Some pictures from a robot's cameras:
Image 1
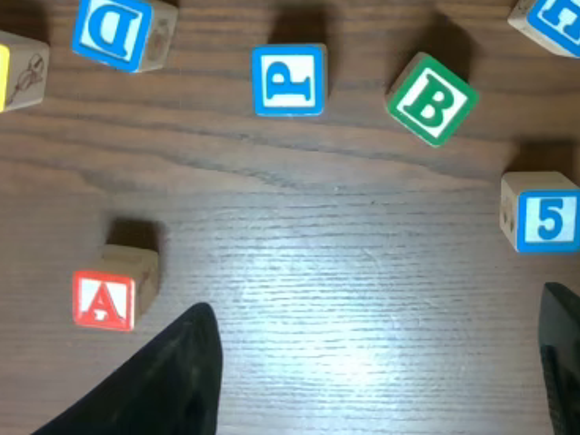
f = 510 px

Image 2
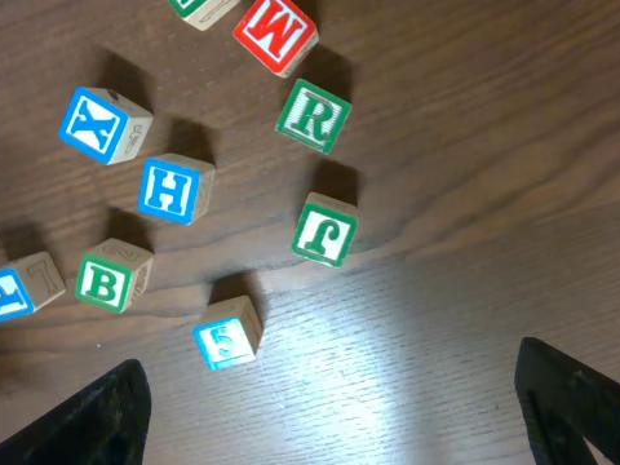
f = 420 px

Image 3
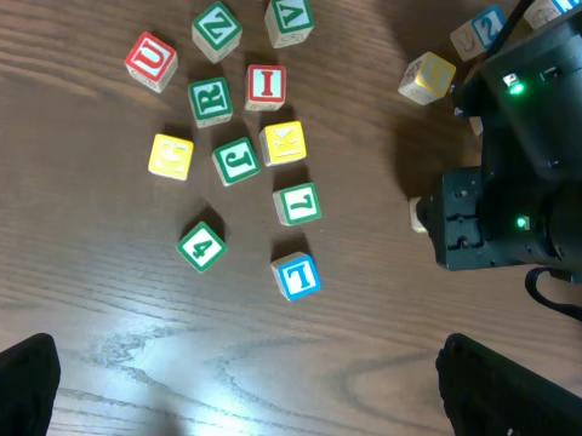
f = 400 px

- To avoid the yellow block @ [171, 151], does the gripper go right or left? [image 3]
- Right
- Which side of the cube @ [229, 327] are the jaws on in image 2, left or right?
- Right
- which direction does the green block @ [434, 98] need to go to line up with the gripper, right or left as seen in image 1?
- Left
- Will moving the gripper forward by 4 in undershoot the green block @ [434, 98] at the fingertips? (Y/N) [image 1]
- Y
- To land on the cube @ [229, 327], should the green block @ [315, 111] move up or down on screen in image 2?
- Down
